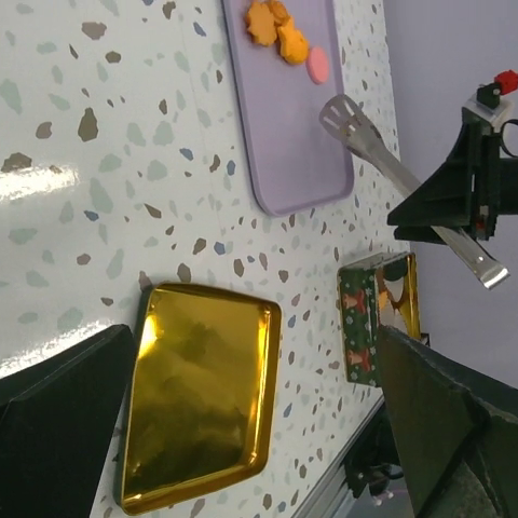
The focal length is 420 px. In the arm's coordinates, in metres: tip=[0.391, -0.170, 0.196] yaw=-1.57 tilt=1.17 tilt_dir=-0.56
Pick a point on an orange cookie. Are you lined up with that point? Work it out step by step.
Orange cookie: pixel (260, 18)
Spot straight below the gripper: (27, 309)
Offset right in the picture ≈ 0.206 m
Offset up in the picture ≈ 0.289 m
Picture right, in the arm's axes = (cos(yaw), sin(yaw)) = (cos(-1.57), sin(-1.57)) = (0.001, -1.000)
Picture up, in the arm's axes = (-sin(yaw), cos(yaw)) = (1.000, 0.001)
Move = offset right · picture right + offset up · picture up = 0.206 · (0.001, -1.000) + 0.289 · (1.000, 0.001) = (0.289, -0.206) m
Goal = tip + move = (0.391, -0.170) + (0.289, -0.206) = (0.680, -0.376) m
Distance to move = √(0.289² + (-0.206)²) = 0.355 m
Lined up (within 0.02 m)? 0.355 ≥ 0.02, so no
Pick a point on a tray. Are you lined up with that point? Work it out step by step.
Tray: pixel (200, 409)
Spot straight below the gripper: (27, 309)
Offset right in the picture ≈ 0.148 m
Offset up in the picture ≈ -0.096 m
Picture right, in the arm's axes = (cos(yaw), sin(yaw)) = (cos(-1.57), sin(-1.57)) = (0.001, -1.000)
Picture up, in the arm's axes = (-sin(yaw), cos(yaw)) = (1.000, 0.001)
Move = offset right · picture right + offset up · picture up = 0.148 · (0.001, -1.000) + (-0.096) · (1.000, 0.001) = (-0.096, -0.148) m
Goal = tip + move = (0.391, -0.170) + (-0.096, -0.148) = (0.295, -0.318) m
Distance to move = √((-0.096)² + (-0.148)²) = 0.176 m
Lined up (within 0.02 m)? 0.176 ≥ 0.02, so no
